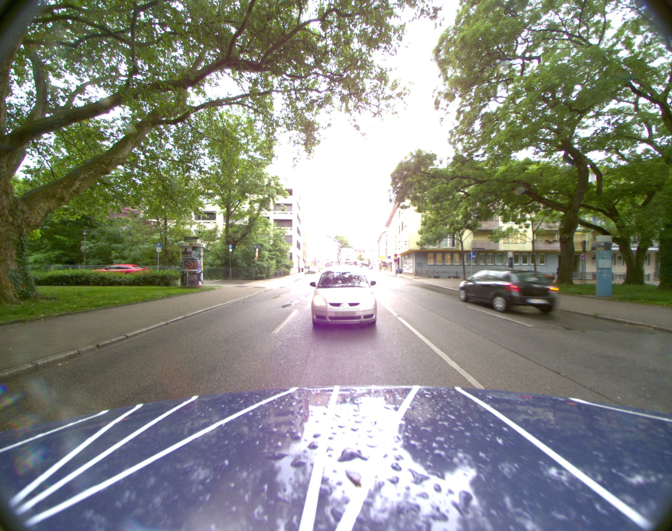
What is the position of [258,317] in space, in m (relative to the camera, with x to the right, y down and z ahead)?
(-2.69, 1.67, 8.01)

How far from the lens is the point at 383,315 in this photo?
781 centimetres

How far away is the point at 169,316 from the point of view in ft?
25.7

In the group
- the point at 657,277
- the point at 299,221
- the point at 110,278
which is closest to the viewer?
the point at 657,277

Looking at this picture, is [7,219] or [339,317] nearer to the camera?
[339,317]

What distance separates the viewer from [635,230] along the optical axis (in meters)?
10.2

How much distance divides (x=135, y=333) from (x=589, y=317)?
13.4 metres

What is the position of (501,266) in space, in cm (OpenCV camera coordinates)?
(2423, -19, 3488)

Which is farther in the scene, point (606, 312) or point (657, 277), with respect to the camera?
point (657, 277)

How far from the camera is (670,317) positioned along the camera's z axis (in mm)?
7395

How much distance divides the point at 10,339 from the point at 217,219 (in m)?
37.5

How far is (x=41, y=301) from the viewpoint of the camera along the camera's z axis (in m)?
7.66

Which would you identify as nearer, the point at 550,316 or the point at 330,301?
the point at 330,301

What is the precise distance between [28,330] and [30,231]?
149 inches

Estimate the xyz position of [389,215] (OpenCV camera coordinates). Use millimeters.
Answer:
(14443, -14620, 65518)

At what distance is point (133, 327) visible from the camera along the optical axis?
6.40 meters

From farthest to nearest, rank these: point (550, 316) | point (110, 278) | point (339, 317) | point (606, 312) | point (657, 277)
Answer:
point (110, 278)
point (657, 277)
point (606, 312)
point (550, 316)
point (339, 317)

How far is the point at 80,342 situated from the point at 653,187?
25.7 meters

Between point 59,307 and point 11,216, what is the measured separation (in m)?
2.99

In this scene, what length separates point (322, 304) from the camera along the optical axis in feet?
18.8

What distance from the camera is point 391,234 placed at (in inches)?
2662

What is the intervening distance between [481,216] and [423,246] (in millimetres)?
11750

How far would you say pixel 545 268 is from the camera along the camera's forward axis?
3511 cm
